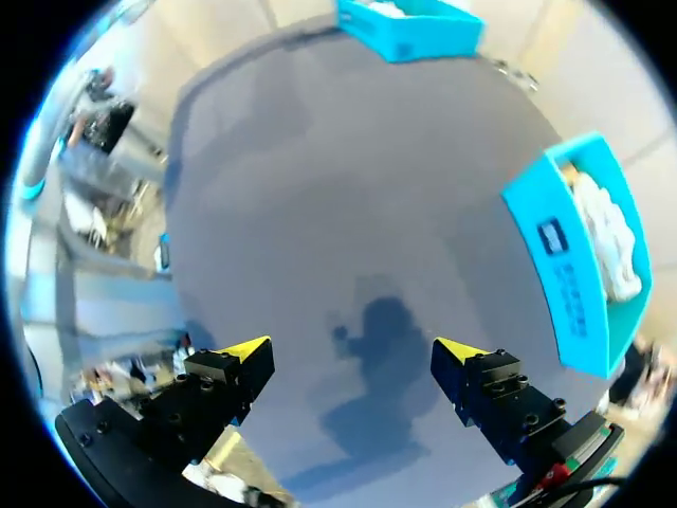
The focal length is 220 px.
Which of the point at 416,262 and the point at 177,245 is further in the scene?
the point at 177,245

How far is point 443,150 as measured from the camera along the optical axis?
33.5 centimetres

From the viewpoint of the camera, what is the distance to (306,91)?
0.39 meters

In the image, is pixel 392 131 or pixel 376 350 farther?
pixel 392 131

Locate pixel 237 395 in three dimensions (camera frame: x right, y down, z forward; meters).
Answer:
(-0.047, 0.054, 0.069)

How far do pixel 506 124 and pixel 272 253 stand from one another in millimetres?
543

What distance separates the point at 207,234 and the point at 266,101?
0.34 m

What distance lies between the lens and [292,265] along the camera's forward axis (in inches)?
13.22

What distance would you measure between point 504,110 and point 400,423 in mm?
669

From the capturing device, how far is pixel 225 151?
15.21 inches

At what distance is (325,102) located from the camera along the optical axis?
0.38 metres

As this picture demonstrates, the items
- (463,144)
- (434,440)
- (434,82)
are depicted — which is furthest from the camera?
(434,82)

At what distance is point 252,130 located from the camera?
38.5 cm

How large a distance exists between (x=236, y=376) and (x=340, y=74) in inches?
22.58

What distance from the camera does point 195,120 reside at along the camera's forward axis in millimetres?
427

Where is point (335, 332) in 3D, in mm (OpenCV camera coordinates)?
(-26, 107, 317)

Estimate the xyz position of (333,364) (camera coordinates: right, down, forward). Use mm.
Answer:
(-30, 158, 311)

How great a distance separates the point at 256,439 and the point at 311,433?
0.13 metres

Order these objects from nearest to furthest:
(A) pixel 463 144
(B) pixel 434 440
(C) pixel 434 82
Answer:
(B) pixel 434 440 < (A) pixel 463 144 < (C) pixel 434 82

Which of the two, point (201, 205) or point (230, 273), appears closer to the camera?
point (230, 273)

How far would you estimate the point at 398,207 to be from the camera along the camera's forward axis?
330mm

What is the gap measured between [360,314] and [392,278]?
0.231 feet

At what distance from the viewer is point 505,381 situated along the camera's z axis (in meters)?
0.06
